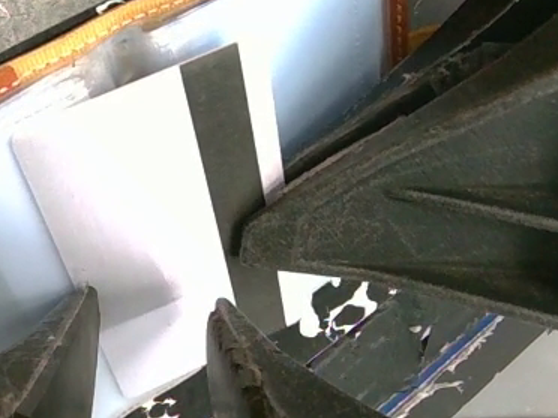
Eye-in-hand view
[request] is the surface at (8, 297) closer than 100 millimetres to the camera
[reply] No
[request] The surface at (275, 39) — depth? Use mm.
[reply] I'd say 150 millimetres.
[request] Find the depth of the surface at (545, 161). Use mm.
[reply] Somewhere near 147 millimetres.
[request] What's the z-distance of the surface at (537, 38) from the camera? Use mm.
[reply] Maybe 134 millimetres.
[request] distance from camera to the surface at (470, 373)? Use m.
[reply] Looks like 0.354 metres.
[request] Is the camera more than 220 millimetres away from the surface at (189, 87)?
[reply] No
